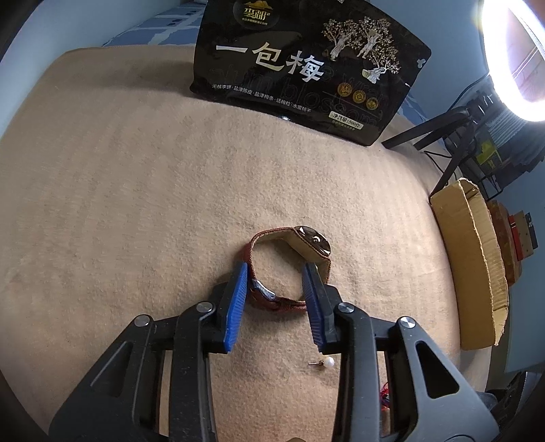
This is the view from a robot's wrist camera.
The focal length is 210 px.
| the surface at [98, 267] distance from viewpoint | 3.9in |
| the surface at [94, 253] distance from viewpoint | 4.0in |
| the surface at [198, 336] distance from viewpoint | 2.5in |
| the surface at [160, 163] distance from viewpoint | 5.7in |
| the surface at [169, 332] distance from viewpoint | 2.6in |
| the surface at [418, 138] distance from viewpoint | 14.1in |
